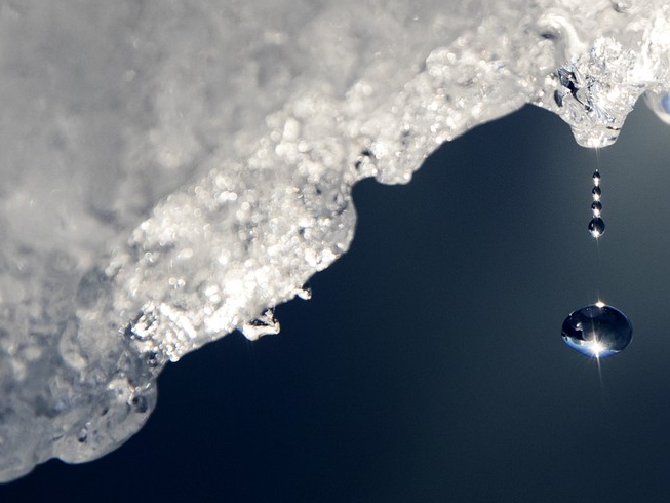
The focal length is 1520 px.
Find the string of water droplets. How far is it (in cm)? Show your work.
Location: (598, 314)
Opposite edges: (595, 168), (597, 358)
Span in the image = √((597 − 595)² + (358 − 168)²) = 190 px
Actual span ≈ 1.5 cm
Distance = focal length × actual span ÷ span in the image = 1520 × 1.5 ÷ 190 = 12.0 cm
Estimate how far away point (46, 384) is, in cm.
9.5
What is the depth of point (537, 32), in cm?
9.7
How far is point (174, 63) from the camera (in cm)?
9.4
